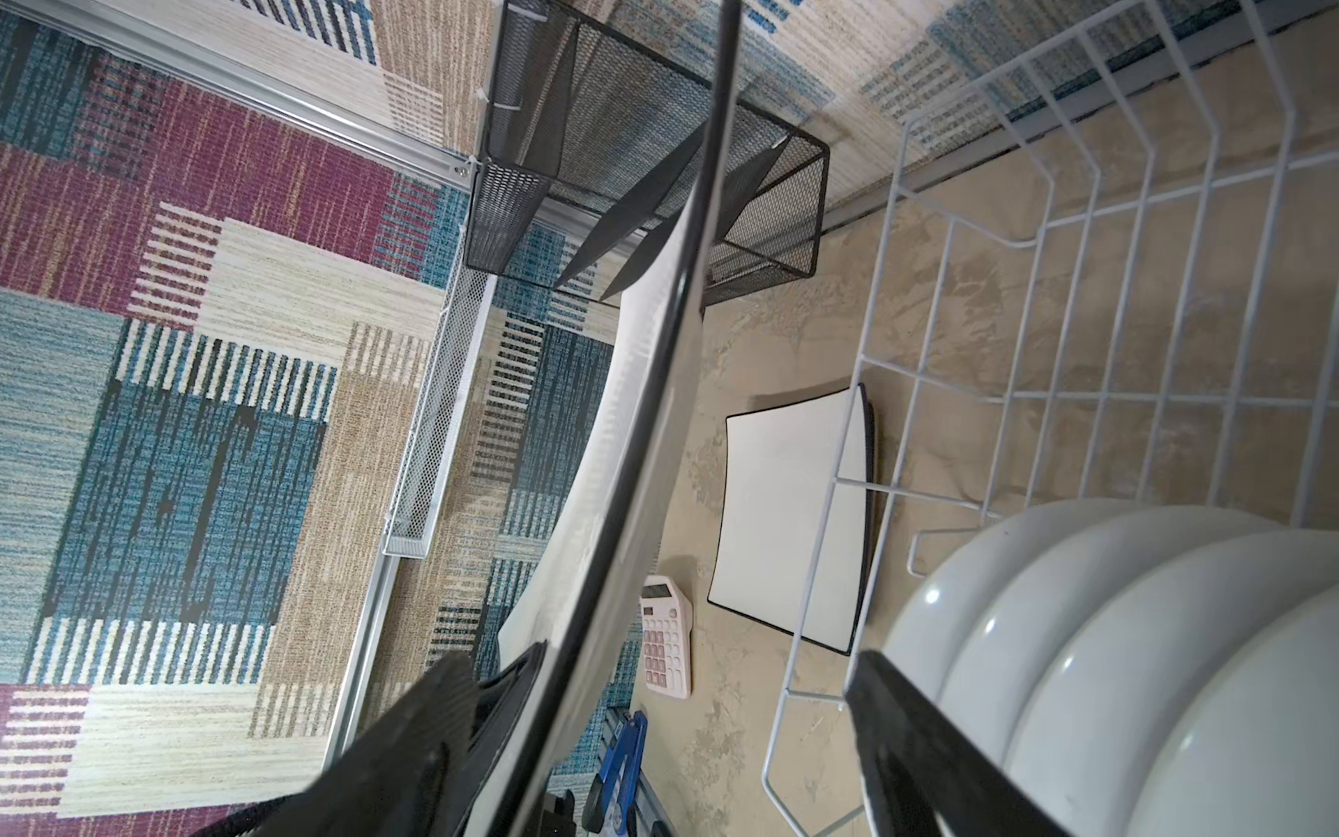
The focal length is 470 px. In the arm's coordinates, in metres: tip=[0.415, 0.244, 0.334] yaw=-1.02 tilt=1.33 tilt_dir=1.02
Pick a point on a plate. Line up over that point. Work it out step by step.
Plate: at (1132, 669)
Spot straight below the gripper: (1035, 701)
Offset right in the picture ≈ 0.025 m
Offset up in the picture ≈ 0.006 m
Picture right, in the arm's axes = (cos(yaw), sin(yaw)) = (cos(-1.02), sin(-1.02)) = (0.523, -0.852)
Picture up, in the arm's axes = (-sin(yaw), cos(yaw)) = (0.852, 0.523)
Move = offset right × picture right + offset up × picture up = 0.025 × (0.523, -0.852) + 0.006 × (0.852, 0.523) = (0.018, -0.018) m
Target = tip + move = (0.415, 0.244) + (0.018, -0.018) = (0.433, 0.226) m
Distance to move = √(0.018² + (-0.018)²) = 0.025 m
Lined up before moving (within 0.02 m)? 0.025 ≥ 0.02, so no
